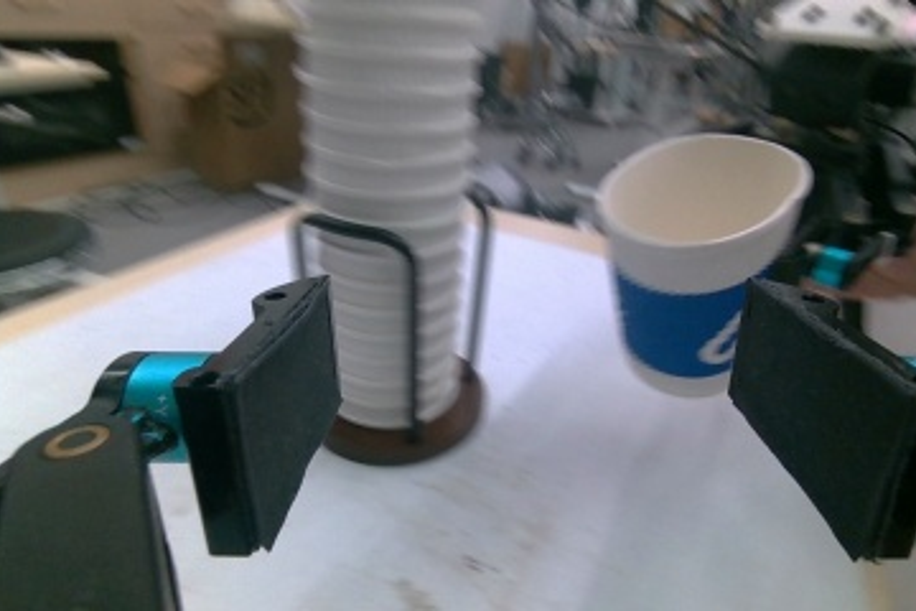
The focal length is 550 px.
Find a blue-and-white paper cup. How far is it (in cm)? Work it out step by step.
Position in the image: (700, 197)
Endpoints: (631, 361), (727, 136)
Size in the image = sqrt((727 - 631)**2 + (361 - 136)**2) = 245 px
Real size ~ 9.9 cm
Distance = focal length * real size / size in the image = 550 * 9.9 / 245 = 22.2 cm
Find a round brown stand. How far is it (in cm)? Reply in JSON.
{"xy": [372, 446], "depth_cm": 28.8}
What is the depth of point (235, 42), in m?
2.191
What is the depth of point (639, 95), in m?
4.384
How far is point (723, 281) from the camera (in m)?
0.193
